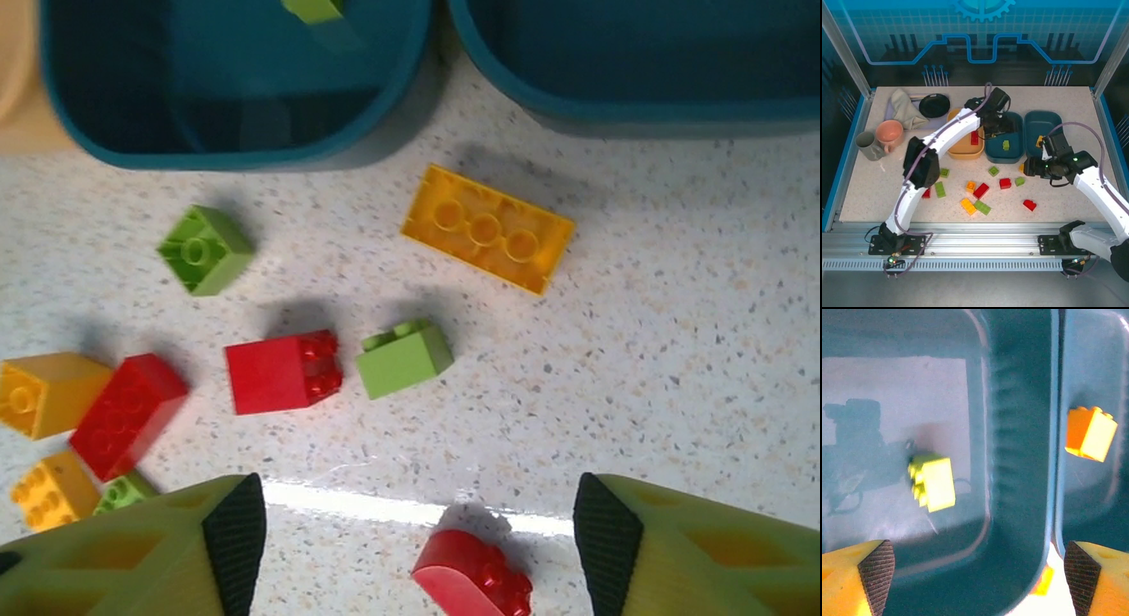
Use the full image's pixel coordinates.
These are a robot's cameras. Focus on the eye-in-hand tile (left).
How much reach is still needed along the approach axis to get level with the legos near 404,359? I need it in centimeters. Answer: Around 10.4 cm forward.
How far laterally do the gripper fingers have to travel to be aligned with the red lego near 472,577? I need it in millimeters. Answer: Around 22 mm right.
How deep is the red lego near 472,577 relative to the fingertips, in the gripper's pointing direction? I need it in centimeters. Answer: That'd be 6.5 cm.
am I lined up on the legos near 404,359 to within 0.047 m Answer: yes
